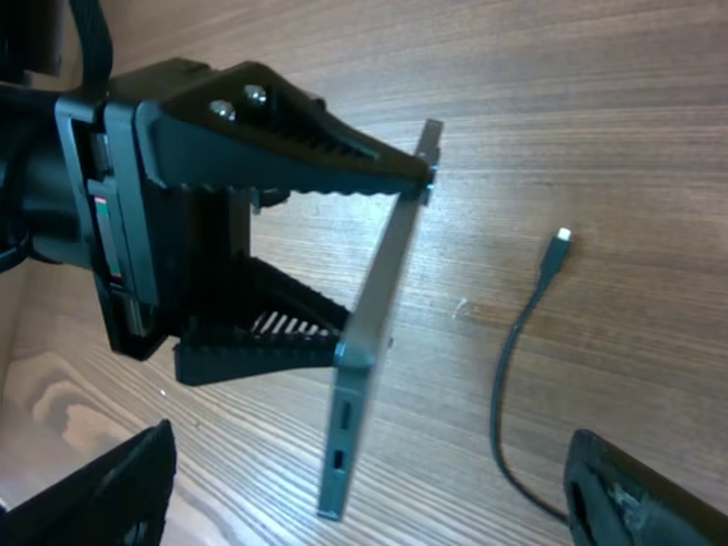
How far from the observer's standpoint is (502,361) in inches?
13.22

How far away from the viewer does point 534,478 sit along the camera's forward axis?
0.315m

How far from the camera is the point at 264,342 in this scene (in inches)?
7.40

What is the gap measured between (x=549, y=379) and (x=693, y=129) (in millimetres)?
177

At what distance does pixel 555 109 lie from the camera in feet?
1.123

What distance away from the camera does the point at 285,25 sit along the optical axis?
516 mm

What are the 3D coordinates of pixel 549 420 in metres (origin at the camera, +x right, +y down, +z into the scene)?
(0.120, 0.096, 0.315)

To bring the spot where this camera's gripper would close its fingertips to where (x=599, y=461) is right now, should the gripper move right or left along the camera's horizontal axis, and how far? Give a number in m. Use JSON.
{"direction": "right", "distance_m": 0.038}

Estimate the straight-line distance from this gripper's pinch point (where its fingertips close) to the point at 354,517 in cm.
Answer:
33.1

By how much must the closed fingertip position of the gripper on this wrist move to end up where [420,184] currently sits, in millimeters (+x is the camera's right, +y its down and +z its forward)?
(17, -62, 56)

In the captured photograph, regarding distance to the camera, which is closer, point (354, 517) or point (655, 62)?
point (655, 62)

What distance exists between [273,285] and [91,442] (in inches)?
21.07

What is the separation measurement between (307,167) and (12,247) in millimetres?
112

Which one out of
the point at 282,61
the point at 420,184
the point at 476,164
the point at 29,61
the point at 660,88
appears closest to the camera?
the point at 420,184

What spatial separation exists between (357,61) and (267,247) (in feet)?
0.637

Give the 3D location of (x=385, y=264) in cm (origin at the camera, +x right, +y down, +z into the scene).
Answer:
(0.5, -0.2, 11.9)

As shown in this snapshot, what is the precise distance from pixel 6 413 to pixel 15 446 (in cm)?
6.2

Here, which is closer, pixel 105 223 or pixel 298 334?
pixel 105 223

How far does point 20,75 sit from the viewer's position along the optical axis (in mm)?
185

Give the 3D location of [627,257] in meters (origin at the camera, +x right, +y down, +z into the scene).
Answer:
(0.164, -0.010, 0.303)

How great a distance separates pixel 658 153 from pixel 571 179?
0.053 m

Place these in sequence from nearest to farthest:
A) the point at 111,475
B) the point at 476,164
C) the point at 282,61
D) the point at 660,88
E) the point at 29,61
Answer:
the point at 111,475 → the point at 29,61 → the point at 660,88 → the point at 476,164 → the point at 282,61

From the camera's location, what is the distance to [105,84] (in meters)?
0.147

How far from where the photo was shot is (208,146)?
13.6 centimetres

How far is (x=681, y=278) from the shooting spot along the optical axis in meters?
0.286

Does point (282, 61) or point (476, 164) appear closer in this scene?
point (476, 164)

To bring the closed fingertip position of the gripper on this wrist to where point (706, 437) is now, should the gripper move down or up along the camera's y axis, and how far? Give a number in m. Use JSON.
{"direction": "down", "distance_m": 0.057}
